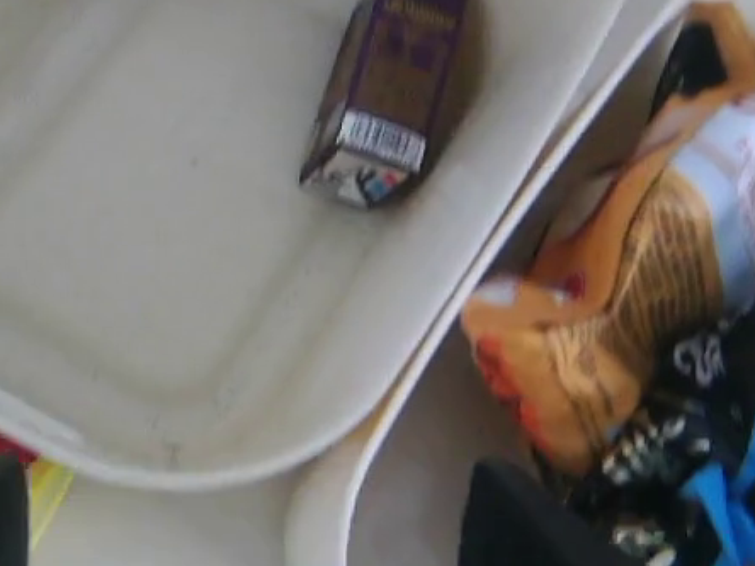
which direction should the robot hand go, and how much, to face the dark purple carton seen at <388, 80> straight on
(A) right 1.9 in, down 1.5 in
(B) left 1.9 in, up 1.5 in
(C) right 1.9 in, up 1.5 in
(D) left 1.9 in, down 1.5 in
(C) right 1.9 in, up 1.5 in
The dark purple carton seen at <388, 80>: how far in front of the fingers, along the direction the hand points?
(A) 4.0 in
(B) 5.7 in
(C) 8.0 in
(C) 8.0 in
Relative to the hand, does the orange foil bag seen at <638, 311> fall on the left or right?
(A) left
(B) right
(B) right
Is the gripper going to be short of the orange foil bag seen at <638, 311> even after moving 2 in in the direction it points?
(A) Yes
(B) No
(A) Yes
